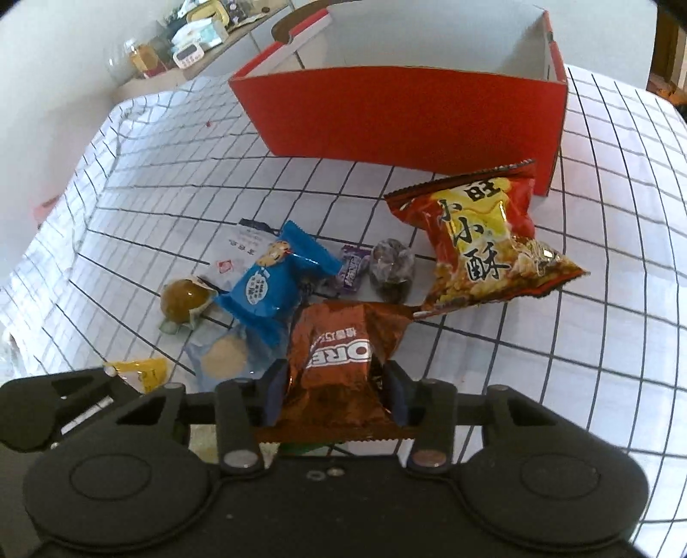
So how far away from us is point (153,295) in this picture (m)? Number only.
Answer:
0.298
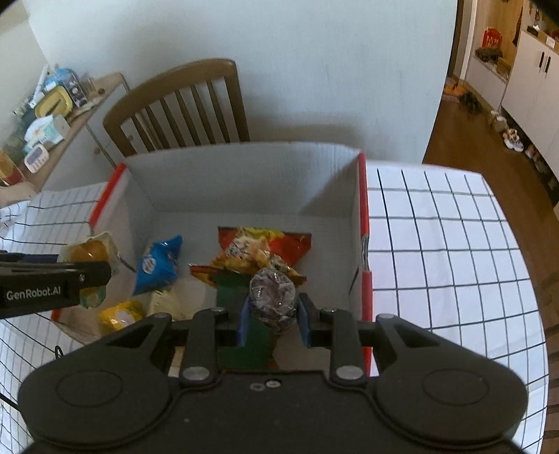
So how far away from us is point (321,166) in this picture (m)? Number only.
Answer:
0.251
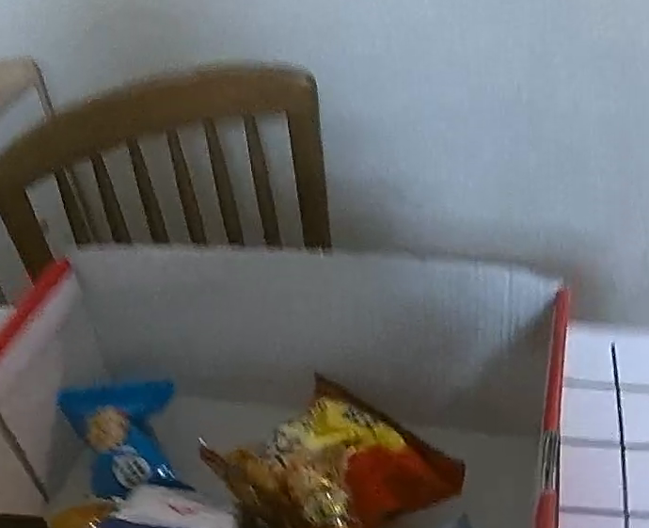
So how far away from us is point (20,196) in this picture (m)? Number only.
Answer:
0.856
